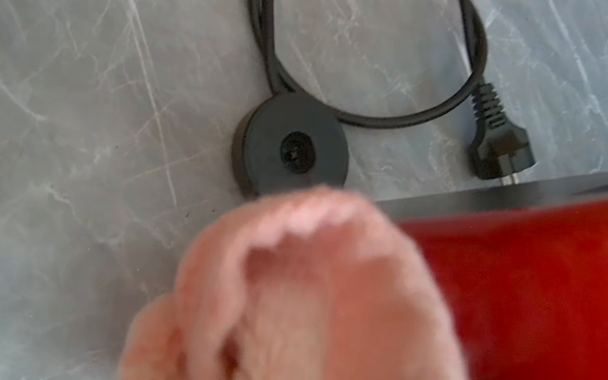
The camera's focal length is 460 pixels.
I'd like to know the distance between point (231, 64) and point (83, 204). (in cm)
About 9.7 cm.
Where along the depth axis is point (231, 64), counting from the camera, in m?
Point (231, 64) sits about 0.242 m away.
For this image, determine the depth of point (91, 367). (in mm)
About 201 mm from the camera.
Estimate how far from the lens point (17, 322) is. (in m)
About 0.191 m.
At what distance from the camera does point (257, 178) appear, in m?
About 0.225 m.
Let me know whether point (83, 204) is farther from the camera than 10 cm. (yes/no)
Yes.
